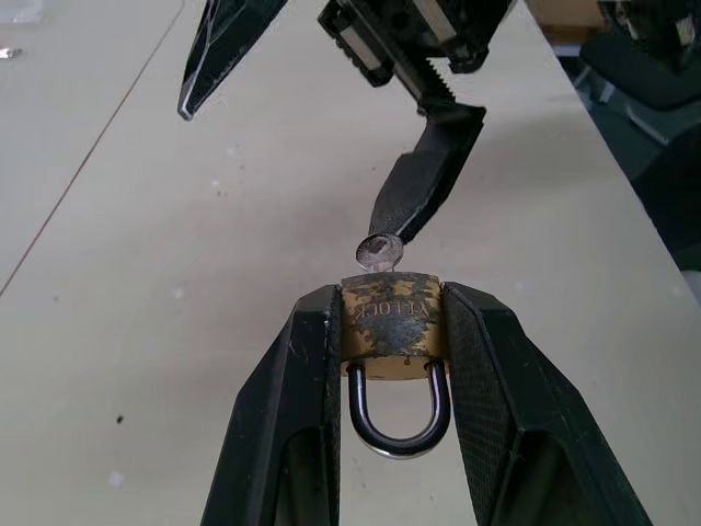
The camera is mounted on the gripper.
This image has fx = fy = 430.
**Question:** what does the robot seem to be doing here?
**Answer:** using a key on a padlock

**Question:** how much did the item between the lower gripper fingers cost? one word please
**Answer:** unknown

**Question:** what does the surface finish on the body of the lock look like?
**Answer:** it's a worn, patchy mix of gold and dark areas with some lettering on it.

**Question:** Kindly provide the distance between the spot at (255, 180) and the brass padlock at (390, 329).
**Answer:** 21.9 centimetres.

